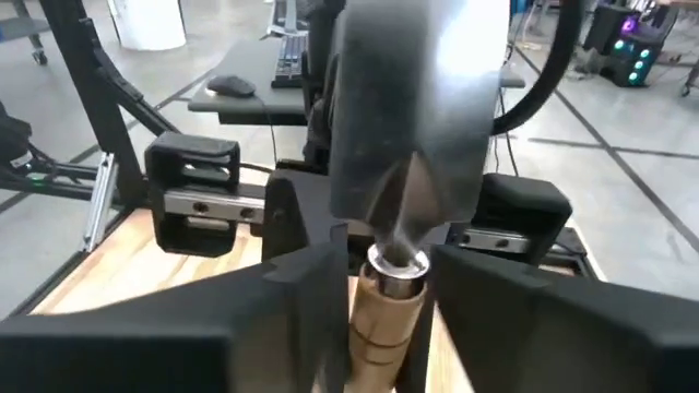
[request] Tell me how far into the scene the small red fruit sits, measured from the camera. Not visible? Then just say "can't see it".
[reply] can't see it
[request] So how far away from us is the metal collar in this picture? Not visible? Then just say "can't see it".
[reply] 0.095 m, roughly.
